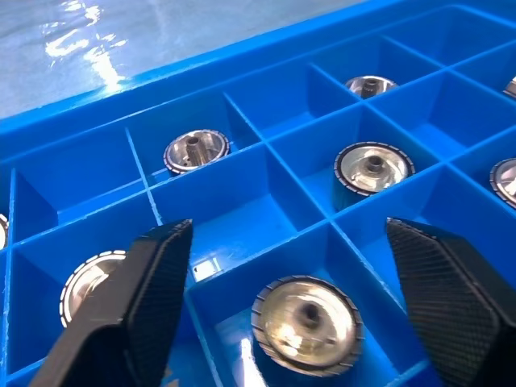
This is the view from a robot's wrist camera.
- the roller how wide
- 3.8 cm
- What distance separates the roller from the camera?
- 10.9 cm
